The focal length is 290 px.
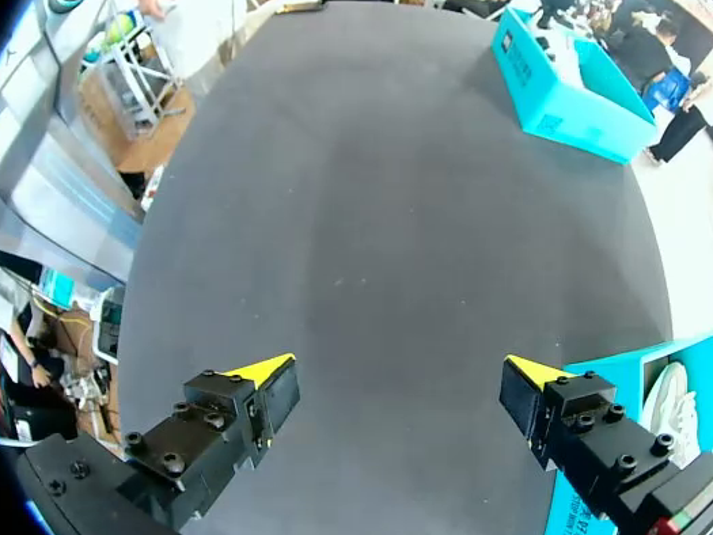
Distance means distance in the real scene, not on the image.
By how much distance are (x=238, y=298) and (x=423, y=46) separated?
645mm

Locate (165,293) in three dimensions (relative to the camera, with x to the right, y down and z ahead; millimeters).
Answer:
(-277, 40, 343)

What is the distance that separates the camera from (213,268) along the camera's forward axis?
0.35 metres

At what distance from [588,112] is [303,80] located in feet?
1.76

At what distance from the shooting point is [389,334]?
322 mm

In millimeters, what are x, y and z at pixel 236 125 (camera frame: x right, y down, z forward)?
(-222, -245, 434)

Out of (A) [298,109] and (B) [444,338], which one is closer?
(B) [444,338]

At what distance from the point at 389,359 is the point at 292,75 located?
543mm

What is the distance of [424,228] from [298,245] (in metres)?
0.16

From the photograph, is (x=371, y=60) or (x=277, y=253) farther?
(x=371, y=60)

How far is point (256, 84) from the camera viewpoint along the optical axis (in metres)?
0.47

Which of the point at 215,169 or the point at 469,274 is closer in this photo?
the point at 469,274

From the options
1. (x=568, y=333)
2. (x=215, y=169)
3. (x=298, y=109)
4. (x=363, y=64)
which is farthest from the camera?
(x=363, y=64)

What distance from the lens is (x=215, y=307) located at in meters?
0.34

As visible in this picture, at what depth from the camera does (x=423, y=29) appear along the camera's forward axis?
0.54 metres

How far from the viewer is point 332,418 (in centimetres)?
29.3

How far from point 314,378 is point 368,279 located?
134 millimetres

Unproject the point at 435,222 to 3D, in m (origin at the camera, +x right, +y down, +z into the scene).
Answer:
(0.103, -0.060, 0.364)

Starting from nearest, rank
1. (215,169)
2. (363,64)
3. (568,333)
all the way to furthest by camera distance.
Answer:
(568,333)
(215,169)
(363,64)

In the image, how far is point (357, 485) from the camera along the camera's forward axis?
266mm

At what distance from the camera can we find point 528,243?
35.1 centimetres

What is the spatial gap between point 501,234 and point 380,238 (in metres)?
0.17

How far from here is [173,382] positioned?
305 mm
